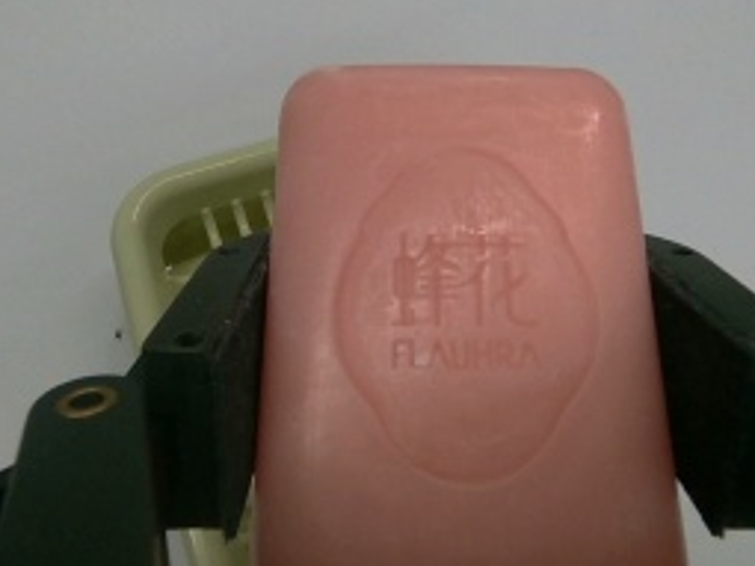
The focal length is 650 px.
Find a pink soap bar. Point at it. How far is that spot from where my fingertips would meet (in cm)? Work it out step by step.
Where the fingertips would meet: at (434, 286), depth ≈ 11.4 cm
Pink soap bar: at (469, 478), depth ≈ 6.6 cm
Ahead = object depth − fingertip depth = 6.6 − 11.4 = -4.8 cm
Right of the fingertips ≈ 0.0 cm
Down from the fingertips ≈ 1.7 cm
Distance = √(ahead² + right² + down²) = √((-4.8)² + 0.0² + 1.7²) = 5.1 cm
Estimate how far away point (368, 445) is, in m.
0.07
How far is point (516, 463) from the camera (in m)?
0.07
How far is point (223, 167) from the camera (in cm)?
17.5
